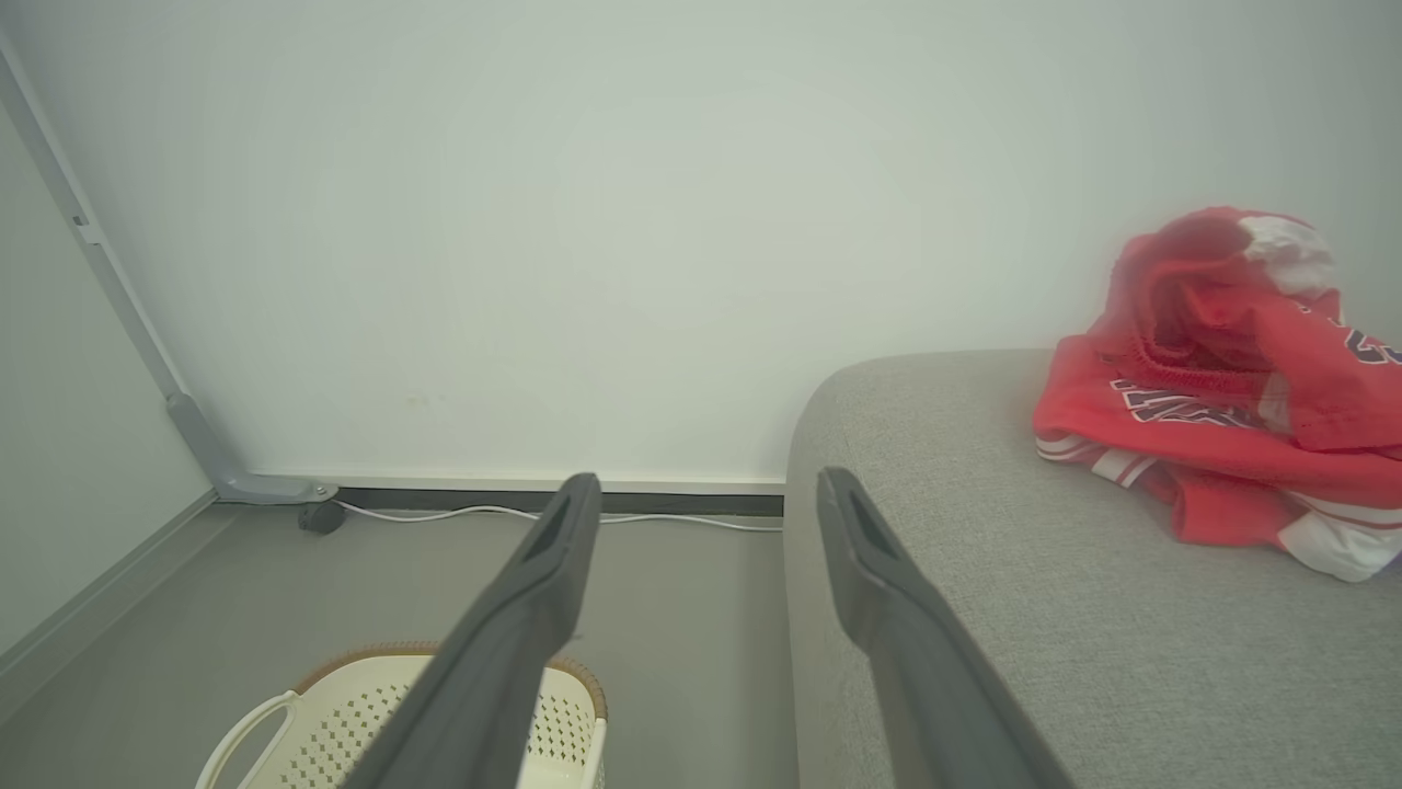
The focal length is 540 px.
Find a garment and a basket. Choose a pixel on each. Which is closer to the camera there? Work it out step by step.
Garment: at (1224, 398), depth ≈ 29.1 cm
Basket: at (347, 697), depth ≈ 50.3 cm
Compare the depths: 29.1 < 50.3
Closer to the camera: garment
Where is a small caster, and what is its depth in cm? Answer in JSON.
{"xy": [323, 513], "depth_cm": 89.4}
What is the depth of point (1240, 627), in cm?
23.5
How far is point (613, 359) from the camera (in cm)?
77.1
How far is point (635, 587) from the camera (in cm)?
77.3
